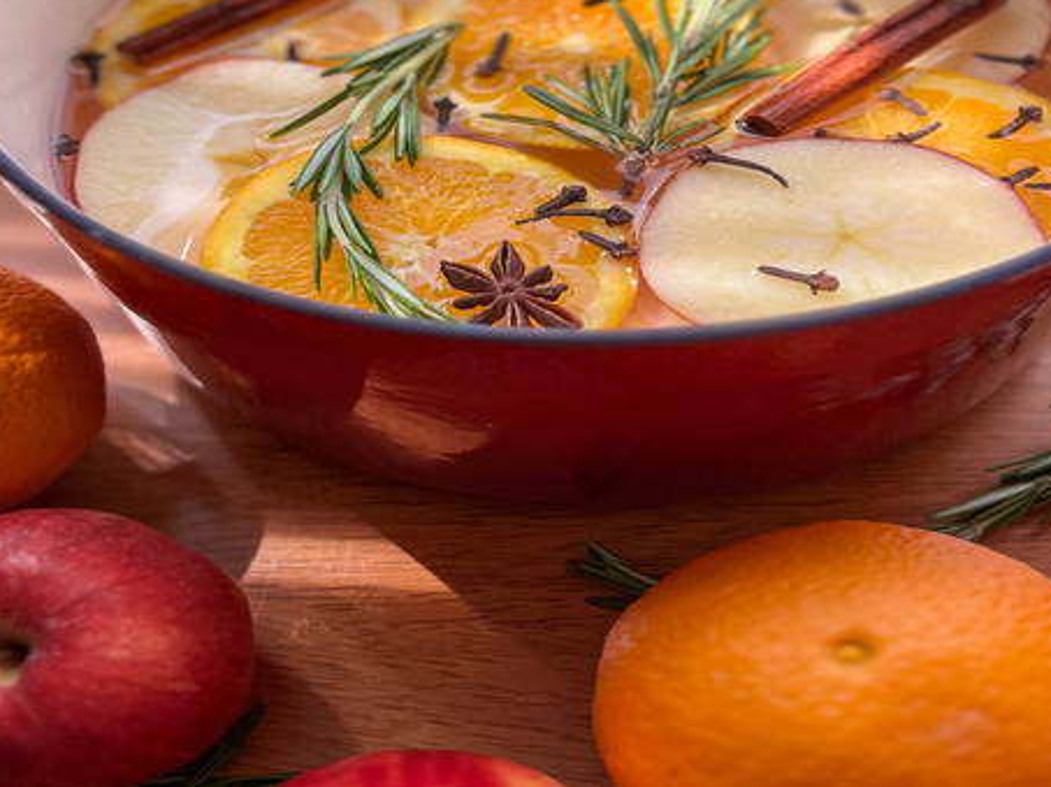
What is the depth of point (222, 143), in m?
0.580
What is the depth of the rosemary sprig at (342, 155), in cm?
56.4
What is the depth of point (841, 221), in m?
0.543
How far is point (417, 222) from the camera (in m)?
0.552
